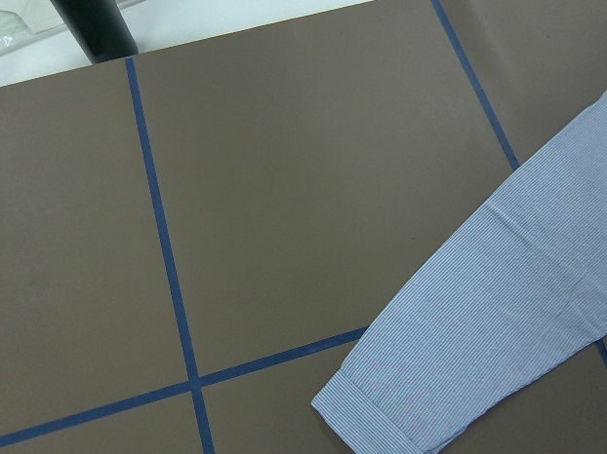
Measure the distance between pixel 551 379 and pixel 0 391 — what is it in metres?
0.541

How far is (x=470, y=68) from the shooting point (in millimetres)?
563

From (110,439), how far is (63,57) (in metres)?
0.533

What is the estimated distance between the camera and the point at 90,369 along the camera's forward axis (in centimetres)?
44.6

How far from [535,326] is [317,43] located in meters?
0.414

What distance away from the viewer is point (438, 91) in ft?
1.811

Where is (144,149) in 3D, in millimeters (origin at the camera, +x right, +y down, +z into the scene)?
(-183, -89, 524)

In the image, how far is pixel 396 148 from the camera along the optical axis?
0.527 meters

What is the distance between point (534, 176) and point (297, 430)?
377mm

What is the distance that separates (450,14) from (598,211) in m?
0.306

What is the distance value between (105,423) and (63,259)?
174mm

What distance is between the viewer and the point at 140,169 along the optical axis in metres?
0.516

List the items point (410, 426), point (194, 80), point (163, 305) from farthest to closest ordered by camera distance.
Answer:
point (194, 80), point (163, 305), point (410, 426)

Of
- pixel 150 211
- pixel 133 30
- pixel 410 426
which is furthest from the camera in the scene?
pixel 133 30

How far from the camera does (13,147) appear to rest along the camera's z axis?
0.523m

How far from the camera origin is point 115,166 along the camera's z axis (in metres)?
0.517

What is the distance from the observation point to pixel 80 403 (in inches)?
17.17

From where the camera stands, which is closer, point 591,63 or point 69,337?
point 69,337

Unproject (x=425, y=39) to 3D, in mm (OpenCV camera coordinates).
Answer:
(155, -238, 576)

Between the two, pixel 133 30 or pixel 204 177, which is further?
pixel 133 30

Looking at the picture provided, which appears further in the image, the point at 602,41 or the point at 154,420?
the point at 602,41

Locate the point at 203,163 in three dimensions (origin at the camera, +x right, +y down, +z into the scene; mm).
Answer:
(-114, -73, 519)

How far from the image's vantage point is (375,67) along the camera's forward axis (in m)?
0.562
